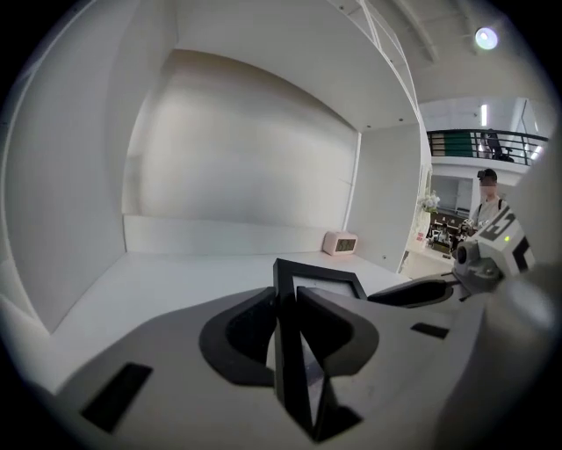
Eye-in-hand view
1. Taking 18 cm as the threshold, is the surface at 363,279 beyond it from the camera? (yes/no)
Yes.
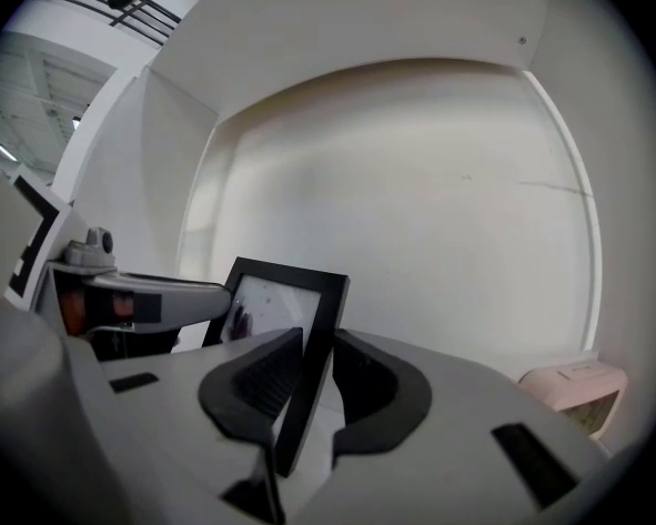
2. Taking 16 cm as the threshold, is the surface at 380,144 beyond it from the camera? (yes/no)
Yes.
